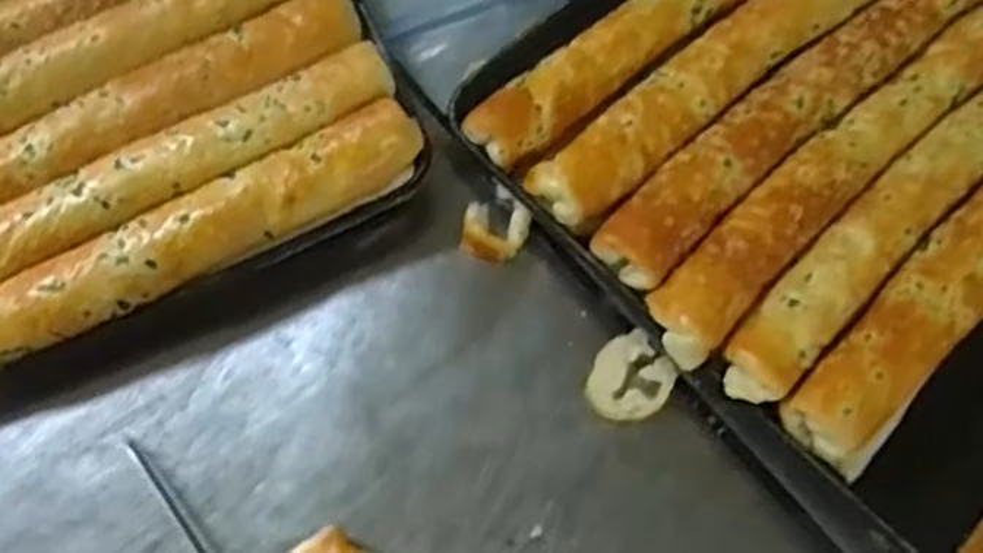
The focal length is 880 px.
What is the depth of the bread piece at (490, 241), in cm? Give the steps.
Edges: (461, 231), (529, 231)
Real size ≈ 4.9 cm
Size in pixels = 529 - 461 = 68 px
Depth = focal length × real size / size in pixels = 880 × 4.9 / 68 = 63.4 cm
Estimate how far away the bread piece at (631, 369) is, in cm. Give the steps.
Edges: (600, 415), (665, 356)
Real size ≈ 6.0 cm
Size in pixels = √((665 - 600)² + (415 - 356)²) = 88 px
Depth = focal length × real size / size in pixels = 880 × 6.0 / 88 = 60.0 cm
